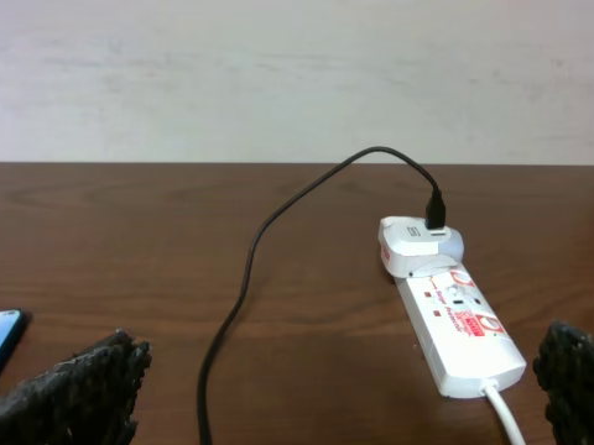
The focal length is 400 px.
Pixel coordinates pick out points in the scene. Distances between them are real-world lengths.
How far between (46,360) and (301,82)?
0.441 metres

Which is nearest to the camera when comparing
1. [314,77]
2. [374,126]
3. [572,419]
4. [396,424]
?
[572,419]

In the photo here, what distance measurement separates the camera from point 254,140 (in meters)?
0.611

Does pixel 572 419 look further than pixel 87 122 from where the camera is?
No

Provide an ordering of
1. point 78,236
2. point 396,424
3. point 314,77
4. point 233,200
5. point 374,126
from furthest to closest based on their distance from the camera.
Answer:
point 374,126 > point 314,77 > point 233,200 > point 78,236 > point 396,424

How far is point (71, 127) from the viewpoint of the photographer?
594 mm

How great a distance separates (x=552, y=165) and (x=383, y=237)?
0.462 m

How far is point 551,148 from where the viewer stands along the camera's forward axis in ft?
2.052

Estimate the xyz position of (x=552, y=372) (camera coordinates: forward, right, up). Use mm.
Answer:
(80, 53, -31)

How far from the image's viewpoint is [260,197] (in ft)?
1.752

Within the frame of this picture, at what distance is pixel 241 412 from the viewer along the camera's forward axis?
269 mm

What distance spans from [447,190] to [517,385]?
12.76 inches

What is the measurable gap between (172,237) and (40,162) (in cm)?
31.6

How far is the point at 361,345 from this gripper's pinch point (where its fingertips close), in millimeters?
234

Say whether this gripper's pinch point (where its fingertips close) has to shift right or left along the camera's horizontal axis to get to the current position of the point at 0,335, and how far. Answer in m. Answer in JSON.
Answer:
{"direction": "left", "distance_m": 0.229}

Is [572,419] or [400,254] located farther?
[400,254]

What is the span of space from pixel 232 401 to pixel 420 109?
486 millimetres

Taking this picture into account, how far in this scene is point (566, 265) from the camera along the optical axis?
406 mm

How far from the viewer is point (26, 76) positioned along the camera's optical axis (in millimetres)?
558

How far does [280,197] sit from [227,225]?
0.094 m

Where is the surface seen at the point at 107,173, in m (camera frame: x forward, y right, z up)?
(0.589, -0.268, 0.070)

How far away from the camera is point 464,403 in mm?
269

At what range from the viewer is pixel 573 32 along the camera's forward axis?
0.534 m

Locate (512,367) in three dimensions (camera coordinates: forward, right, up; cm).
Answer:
(26.7, 15.0, -10.1)

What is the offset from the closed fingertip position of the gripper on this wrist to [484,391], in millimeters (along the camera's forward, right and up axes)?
(172, 122, -82)

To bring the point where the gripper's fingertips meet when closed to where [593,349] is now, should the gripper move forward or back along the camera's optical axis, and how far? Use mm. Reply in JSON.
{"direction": "back", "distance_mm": 23}

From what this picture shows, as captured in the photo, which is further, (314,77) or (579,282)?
(314,77)
